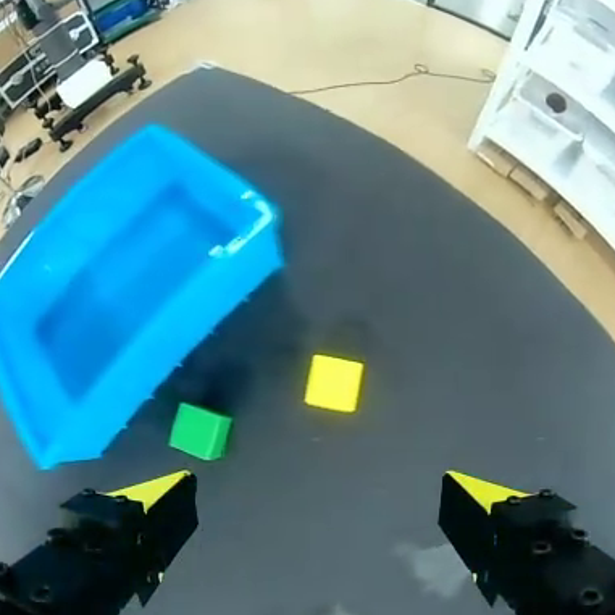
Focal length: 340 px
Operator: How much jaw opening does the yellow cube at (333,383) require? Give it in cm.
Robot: Approximately 3.4 cm
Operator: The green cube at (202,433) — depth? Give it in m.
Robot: Approximately 0.202 m
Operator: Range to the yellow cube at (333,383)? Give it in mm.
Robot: Approximately 205 mm
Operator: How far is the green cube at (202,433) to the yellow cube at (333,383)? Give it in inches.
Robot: Approximately 3.5 in
